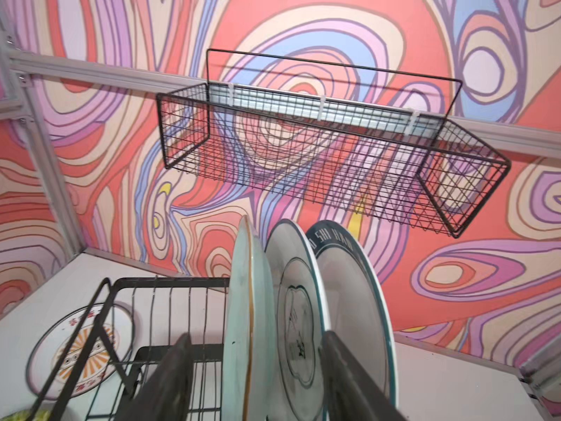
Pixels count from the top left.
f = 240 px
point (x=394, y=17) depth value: 36 cm
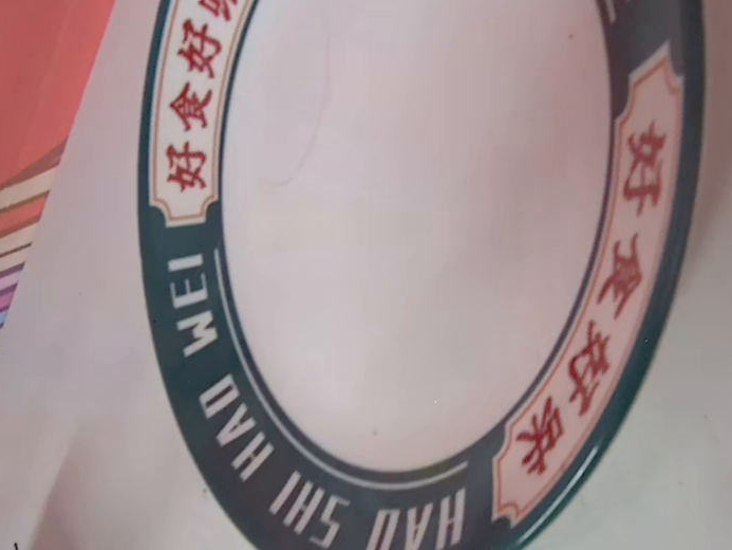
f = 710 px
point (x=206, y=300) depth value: 25 cm
